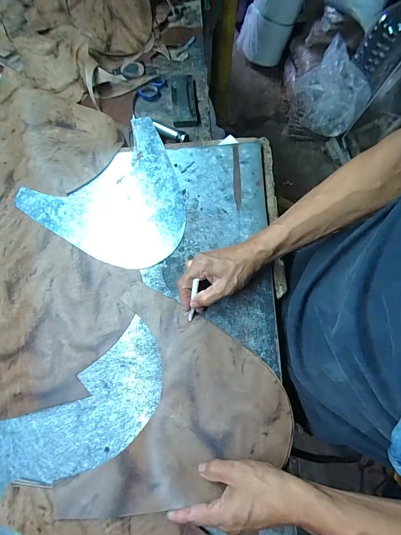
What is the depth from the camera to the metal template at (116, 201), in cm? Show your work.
Opposite edges: (18, 208), (154, 125)
Physical size parallel to the image plane ~ 29.5 cm
Apparent size = sqrt((154 - 18)**2 + (208 - 125)**2) = 159 px
Focal length ~ 290 px
Distance from the camera = focal length * physical size / apparent size = 290 * 29.5 / 159 = 53.8 cm
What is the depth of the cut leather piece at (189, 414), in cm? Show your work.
Opposite edges: (55, 516), (280, 382)
Physical size parallel to the image plane ~ 36.0 cm
Apparent size = sqrt((280 - 55)**2 + (516 - 382)**2) = 262 px
Distance from the camera = focal length * physical size / apparent size = 290 * 36.0 / 262 = 39.8 cm
